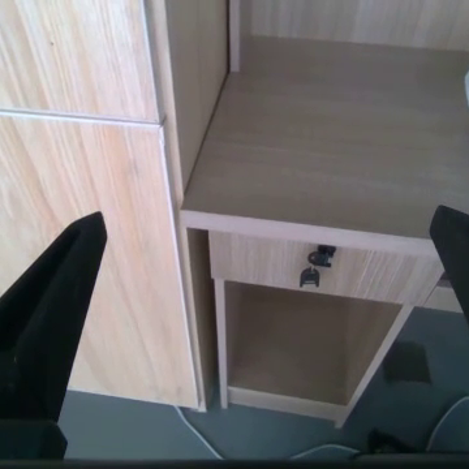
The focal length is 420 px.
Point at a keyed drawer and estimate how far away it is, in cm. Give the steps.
Position in the image: (390, 278)
Edge pixels: (211, 253), (436, 283)
Size in the image = sqrt((436 - 211)^2 + (283 - 253)^2) = 227 px
Real size: about 29.2 cm
Depth = focal length * real size / size in the image = 420 * 29.2 / 227 = 54.0 cm
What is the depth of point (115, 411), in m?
1.053
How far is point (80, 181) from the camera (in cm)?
48.6
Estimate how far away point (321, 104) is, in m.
0.637
